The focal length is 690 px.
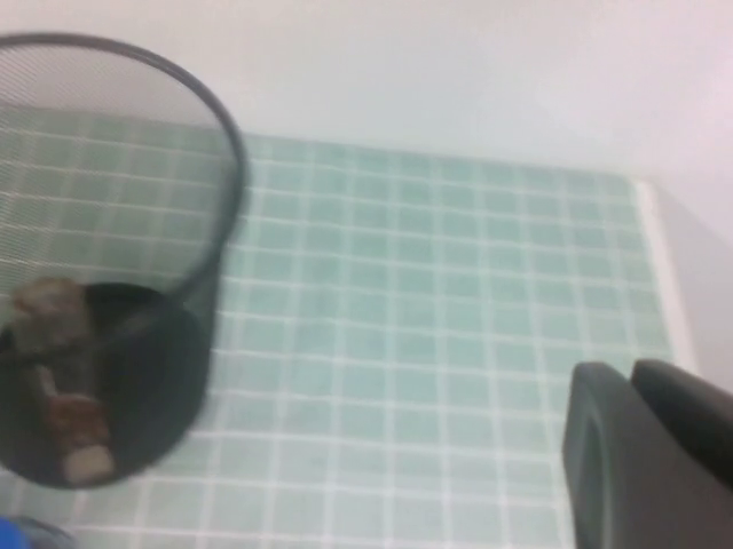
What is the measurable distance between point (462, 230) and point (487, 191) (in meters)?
0.069

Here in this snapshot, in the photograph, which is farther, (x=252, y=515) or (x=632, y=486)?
(x=252, y=515)

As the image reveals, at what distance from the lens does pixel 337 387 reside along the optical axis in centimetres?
55.6

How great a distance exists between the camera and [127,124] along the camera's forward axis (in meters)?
0.687

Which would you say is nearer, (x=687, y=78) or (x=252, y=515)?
(x=252, y=515)

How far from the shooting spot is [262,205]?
66.9 cm

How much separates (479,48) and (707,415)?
0.597 metres

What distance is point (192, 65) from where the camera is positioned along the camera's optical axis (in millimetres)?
643

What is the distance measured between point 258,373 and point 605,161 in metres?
0.438

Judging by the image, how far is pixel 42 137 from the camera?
2.176ft

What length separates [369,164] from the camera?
726mm

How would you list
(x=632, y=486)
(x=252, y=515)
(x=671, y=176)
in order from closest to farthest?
(x=632, y=486), (x=252, y=515), (x=671, y=176)

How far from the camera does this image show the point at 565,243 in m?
0.691

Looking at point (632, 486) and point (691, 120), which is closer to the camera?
point (632, 486)

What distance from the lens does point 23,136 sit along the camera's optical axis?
66.0cm

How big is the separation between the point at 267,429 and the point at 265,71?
0.334 metres

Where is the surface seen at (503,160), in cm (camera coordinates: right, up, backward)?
(15.0, 13.9, -74.7)

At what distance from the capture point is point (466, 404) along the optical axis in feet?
1.841

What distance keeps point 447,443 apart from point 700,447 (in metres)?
0.468

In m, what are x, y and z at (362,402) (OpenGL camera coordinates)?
(-0.001, -0.089, -0.551)

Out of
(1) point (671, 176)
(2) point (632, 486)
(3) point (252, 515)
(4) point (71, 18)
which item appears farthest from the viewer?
(1) point (671, 176)

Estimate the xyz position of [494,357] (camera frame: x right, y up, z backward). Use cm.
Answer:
(11.1, -5.8, -59.2)

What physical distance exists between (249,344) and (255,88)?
0.841ft
